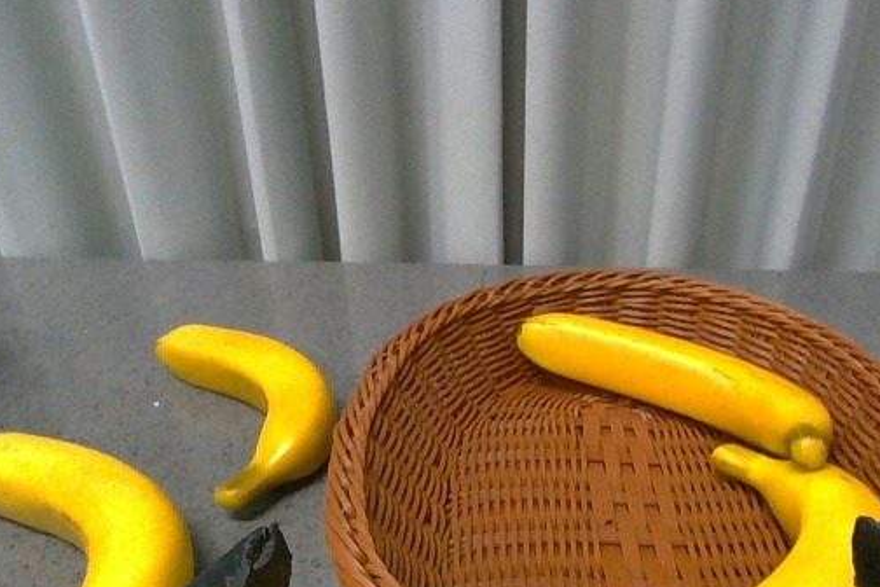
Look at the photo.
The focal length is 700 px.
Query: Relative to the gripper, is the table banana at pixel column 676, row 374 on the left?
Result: No.
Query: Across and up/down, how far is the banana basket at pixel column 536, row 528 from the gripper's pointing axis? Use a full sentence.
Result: The sideways and vertical offset from the gripper's axis to the banana basket at pixel column 536, row 528 is 12 millimetres right and 149 millimetres down.
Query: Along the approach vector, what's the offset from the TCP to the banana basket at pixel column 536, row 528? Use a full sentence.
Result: Measured along the approach axis, the fingertips are short of the banana basket by 171 millimetres.
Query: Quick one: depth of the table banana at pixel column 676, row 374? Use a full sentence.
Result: Relative to the camera, the table banana at pixel column 676, row 374 sits at a depth of 383 millimetres.
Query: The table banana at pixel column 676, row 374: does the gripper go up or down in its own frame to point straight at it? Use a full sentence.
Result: For pointing at the table banana at pixel column 676, row 374, the required vertical shift in the end effector's frame is down.
